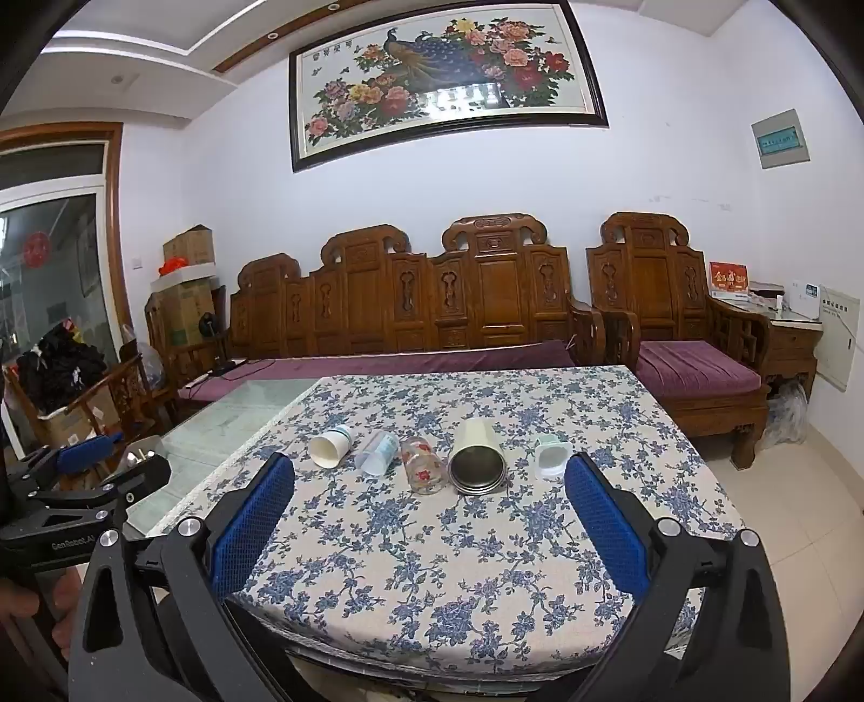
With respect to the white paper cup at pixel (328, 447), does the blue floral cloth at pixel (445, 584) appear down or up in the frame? Down.
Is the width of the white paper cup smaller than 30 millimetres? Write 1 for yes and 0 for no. 0
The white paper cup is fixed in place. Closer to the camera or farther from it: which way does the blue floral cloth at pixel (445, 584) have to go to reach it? Farther.
